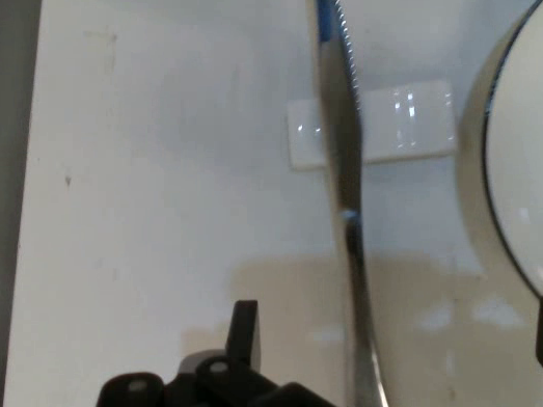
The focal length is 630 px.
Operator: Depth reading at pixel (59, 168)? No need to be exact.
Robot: 13 inches
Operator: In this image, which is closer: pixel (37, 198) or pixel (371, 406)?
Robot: pixel (371, 406)
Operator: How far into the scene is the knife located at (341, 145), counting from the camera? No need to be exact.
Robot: 11 inches
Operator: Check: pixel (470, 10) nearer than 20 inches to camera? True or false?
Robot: true
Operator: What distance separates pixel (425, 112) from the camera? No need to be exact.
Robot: 10 inches
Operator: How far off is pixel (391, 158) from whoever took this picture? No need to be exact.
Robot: 11 inches
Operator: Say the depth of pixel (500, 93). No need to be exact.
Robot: 10 inches
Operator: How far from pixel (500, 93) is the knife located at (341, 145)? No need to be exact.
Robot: 3 inches
